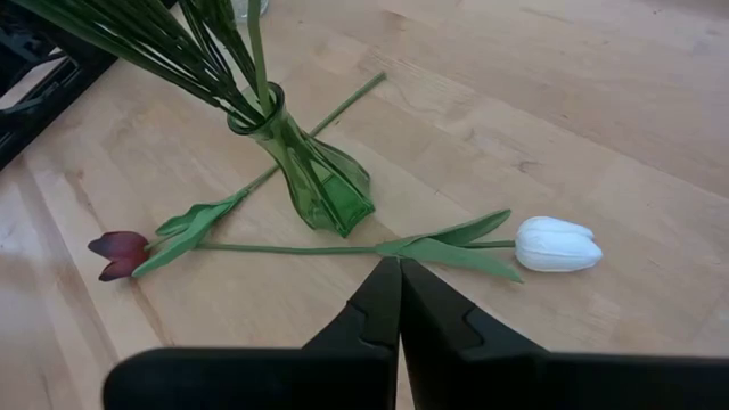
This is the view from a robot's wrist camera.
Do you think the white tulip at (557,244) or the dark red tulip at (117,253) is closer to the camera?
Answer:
The white tulip
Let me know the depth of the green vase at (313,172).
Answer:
248 mm
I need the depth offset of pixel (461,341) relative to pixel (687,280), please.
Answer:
-150 mm
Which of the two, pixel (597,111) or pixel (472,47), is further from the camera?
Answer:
Pixel (472,47)
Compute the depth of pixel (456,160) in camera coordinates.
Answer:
292 mm
